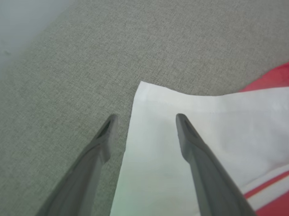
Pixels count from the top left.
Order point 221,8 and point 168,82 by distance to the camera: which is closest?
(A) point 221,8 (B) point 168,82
B
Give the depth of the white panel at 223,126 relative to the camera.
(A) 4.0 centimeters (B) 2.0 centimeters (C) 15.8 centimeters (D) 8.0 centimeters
C
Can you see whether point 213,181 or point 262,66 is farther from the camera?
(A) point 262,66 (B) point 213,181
A
